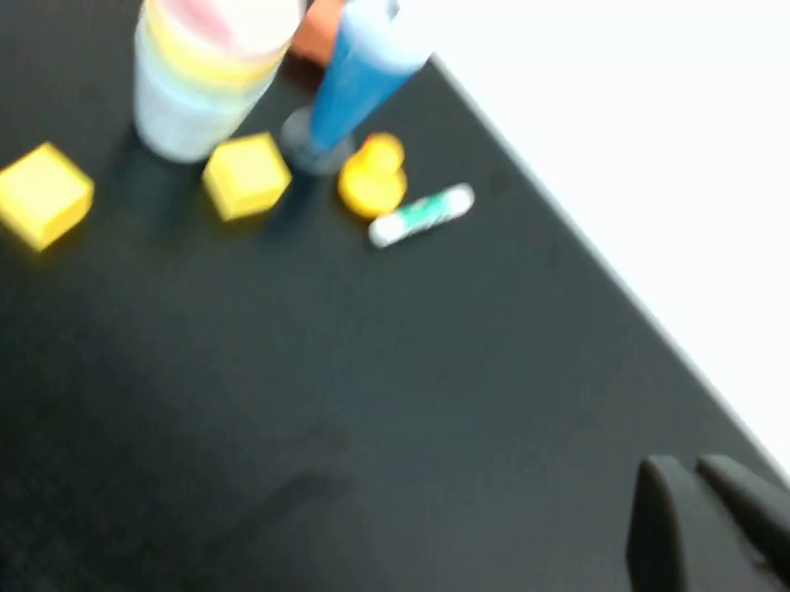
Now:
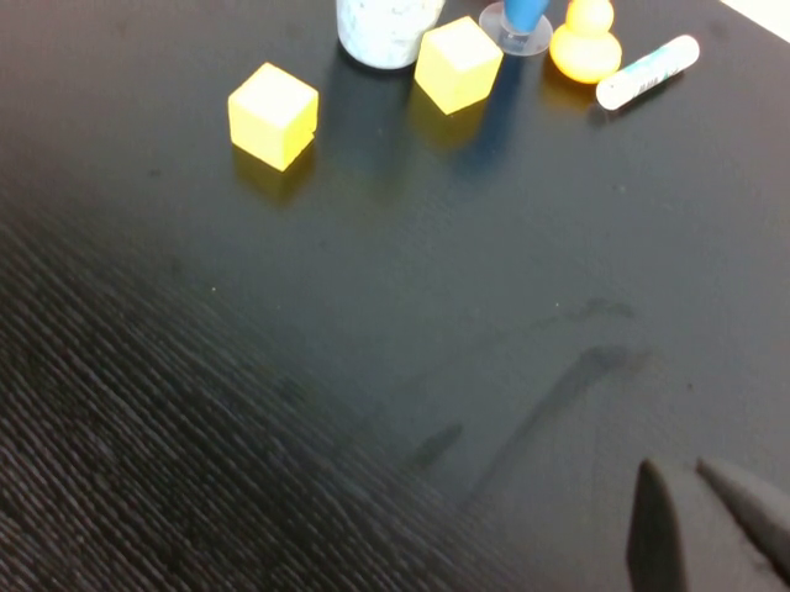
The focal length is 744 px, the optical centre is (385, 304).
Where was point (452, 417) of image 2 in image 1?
[146, 532]
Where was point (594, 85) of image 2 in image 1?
[371, 220]
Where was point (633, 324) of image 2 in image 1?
[338, 458]
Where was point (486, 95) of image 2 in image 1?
[268, 210]
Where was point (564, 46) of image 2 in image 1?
[351, 181]
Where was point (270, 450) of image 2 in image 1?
out of view
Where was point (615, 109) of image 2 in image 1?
[384, 246]
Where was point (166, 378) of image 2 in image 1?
out of view
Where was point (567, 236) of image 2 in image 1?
[305, 363]
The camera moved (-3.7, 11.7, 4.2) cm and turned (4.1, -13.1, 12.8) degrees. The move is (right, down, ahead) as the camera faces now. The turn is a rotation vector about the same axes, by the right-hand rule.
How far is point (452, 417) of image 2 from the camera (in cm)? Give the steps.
Match in image 1: (146, 532)
Lens distortion: small
Corrected for the turn = (146, 532) rotated by (-4.1, 13.1, -12.8) degrees = (379, 610)
Disparity in y = 610 − 417 = 193 px
Pixels from centre = 610 − 304 = 306 px
Depth = (focal length × move down − pixels from centre × move ahead) / disparity = (744 × 11.7 − 306 × 4.2) / 193 = (8704.8 − 1285.2) / 193 = 7419.6 / 193 = 38.4 cm
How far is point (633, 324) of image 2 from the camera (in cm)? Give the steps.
Match in image 1: (338, 458)
Lens distortion: small
Corrected for the turn = (338, 458) rotated by (-4.1, 13.1, -12.8) degrees = (552, 505)
Disparity in y = 505 − 324 = 181 px
Pixels from centre = 505 − 304 = 201 px
Depth = (focal length × move down − pixels from centre × move ahead) / disparity = (744 × 11.7 − 201 × 4.2) / 181 = (8704.8 − 844.2) / 181 = 7860.6 / 181 = 43.4 cm
